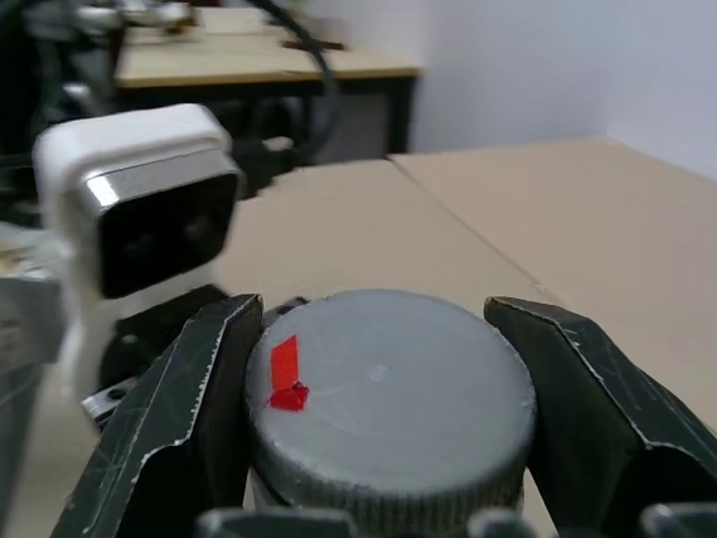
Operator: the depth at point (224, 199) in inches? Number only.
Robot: 5.6
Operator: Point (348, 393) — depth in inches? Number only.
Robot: 3.0
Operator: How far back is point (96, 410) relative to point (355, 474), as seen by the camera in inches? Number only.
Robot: 3.0
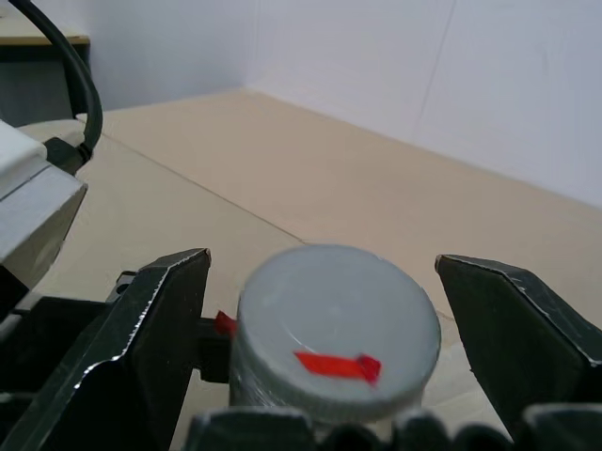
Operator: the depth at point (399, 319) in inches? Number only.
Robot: 3.4
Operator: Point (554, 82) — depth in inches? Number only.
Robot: 21.2
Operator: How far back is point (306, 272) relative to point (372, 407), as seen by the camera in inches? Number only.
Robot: 0.8
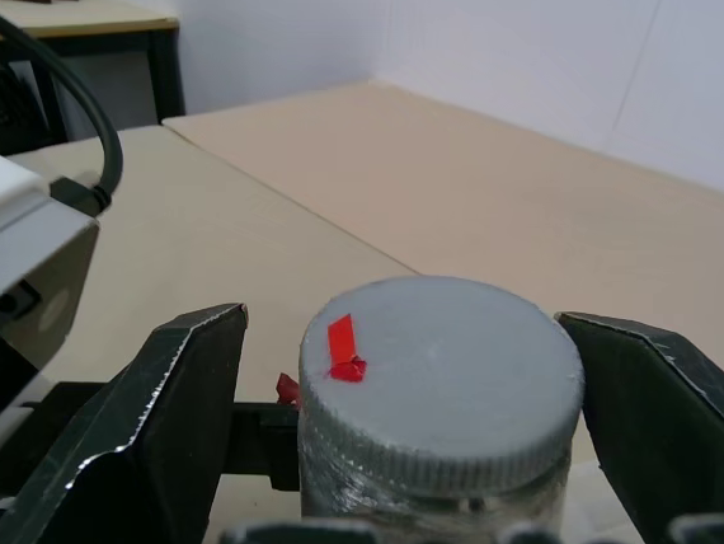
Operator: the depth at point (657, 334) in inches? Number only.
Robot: 2.9
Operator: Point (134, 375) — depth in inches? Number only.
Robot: 2.6
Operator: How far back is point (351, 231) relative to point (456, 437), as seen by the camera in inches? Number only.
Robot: 14.7
